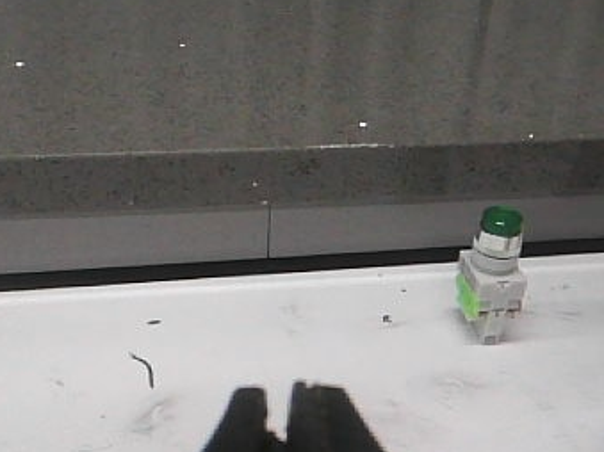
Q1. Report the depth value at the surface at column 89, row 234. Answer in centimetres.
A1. Depth: 53.7 centimetres.

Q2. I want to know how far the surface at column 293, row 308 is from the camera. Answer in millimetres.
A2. I'd say 543 millimetres.

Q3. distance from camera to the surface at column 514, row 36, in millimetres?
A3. It's roughly 726 millimetres from the lens.

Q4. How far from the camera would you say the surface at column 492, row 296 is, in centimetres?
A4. Looks like 49.9 centimetres.

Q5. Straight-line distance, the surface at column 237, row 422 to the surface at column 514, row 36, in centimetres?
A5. Roughly 66.1 centimetres.

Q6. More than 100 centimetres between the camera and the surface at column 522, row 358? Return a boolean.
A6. False

